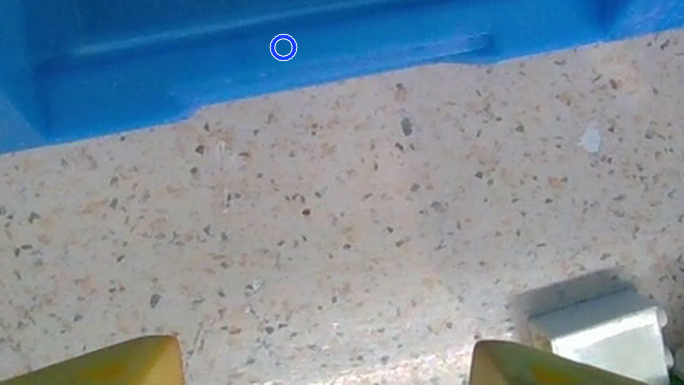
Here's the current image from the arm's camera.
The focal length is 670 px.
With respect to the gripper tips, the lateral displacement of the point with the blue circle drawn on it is 1.0 cm left.
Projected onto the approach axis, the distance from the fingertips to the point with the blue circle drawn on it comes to 7.2 cm.
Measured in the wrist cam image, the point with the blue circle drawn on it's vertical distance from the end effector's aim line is 2.2 cm up.
